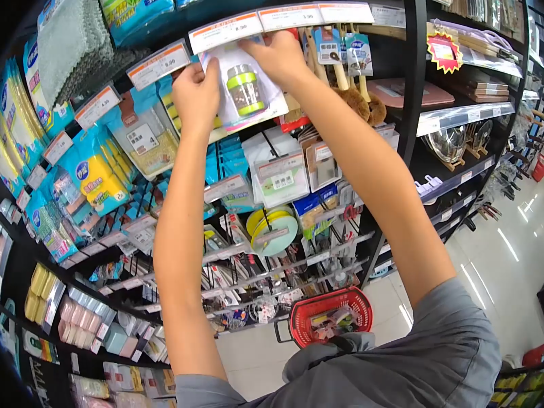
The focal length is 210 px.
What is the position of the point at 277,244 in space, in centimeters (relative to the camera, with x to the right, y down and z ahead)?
(2.0, 14.5, 73.2)

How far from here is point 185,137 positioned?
0.248m

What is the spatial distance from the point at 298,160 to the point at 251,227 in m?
0.357

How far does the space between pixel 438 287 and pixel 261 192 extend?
44.8 centimetres

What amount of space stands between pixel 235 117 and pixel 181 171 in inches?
4.79

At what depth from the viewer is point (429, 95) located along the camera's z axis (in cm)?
44.5

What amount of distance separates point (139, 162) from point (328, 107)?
0.428m

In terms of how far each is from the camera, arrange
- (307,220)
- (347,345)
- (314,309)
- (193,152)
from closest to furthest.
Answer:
(193,152)
(347,345)
(307,220)
(314,309)

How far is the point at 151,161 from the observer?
0.422m

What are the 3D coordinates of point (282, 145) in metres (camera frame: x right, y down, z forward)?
(0.026, -0.148, 0.510)

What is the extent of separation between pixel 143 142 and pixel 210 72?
9.54 inches

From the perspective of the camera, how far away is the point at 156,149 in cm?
40.4

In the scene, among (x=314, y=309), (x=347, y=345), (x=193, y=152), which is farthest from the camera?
(x=314, y=309)

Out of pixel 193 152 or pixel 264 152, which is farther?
pixel 264 152

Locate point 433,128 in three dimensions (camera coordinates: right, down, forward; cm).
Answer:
(39.6, -19.3, 37.9)

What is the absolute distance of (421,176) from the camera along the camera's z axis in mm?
680

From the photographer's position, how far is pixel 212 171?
554mm

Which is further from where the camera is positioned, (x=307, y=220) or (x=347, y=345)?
(x=307, y=220)

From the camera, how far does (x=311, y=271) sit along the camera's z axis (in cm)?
137.0

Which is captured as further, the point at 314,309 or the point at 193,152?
the point at 314,309

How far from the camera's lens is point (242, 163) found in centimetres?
51.2

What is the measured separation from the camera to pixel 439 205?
83.3 centimetres

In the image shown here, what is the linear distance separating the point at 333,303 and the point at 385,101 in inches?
45.29
